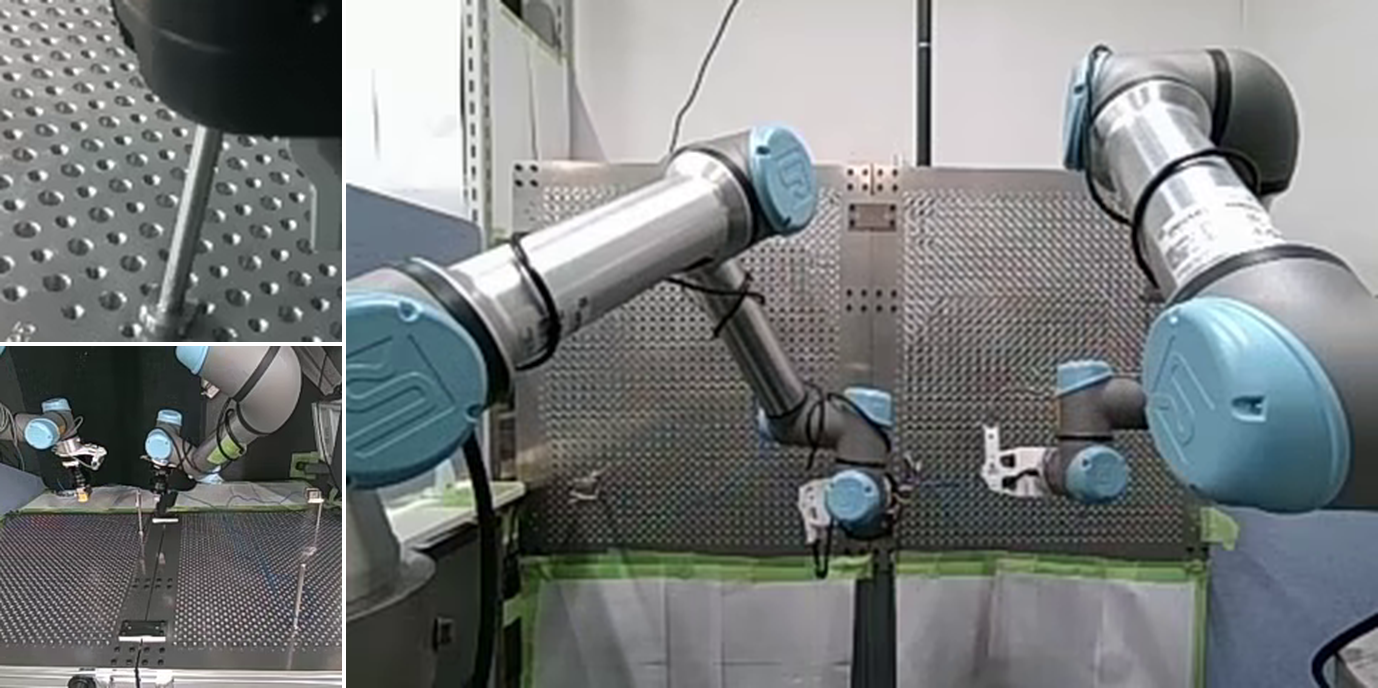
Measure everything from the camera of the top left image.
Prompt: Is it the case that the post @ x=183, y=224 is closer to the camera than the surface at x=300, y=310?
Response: yep

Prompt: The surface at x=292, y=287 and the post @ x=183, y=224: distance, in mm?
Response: 70 millimeters

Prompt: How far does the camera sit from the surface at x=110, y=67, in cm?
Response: 39.1 centimeters

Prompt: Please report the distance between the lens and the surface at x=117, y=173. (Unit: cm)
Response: 32.5 centimeters

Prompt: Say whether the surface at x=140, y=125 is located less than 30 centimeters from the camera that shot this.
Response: nope

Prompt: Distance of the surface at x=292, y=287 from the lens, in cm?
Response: 28.7 centimeters

